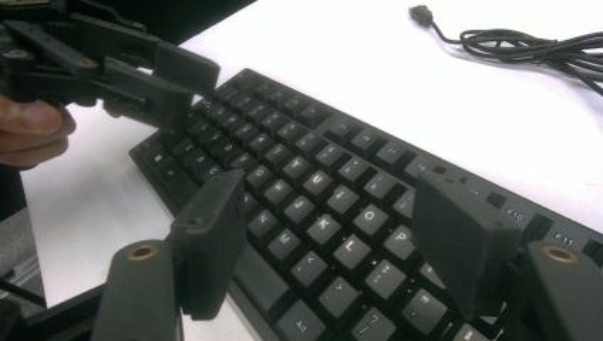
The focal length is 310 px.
(1) Find the depth of the keys seen at (342, 199). Give it in cm.
Solution: 16.4
(2) depth from camera for the spot at (121, 39)
Give it in cm.
Solution: 18.9
(3) Work out which of the spot at (154, 284) and the spot at (86, 76) is closer to the camera.
Solution: spot at (154, 284)
(4) Could you estimate how far the spot at (396, 313) is from the camera? Give it in cm.
Solution: 12.5
(5) How far does the camera sit from the spot at (195, 29)? Give it in cm.
Solution: 47.0
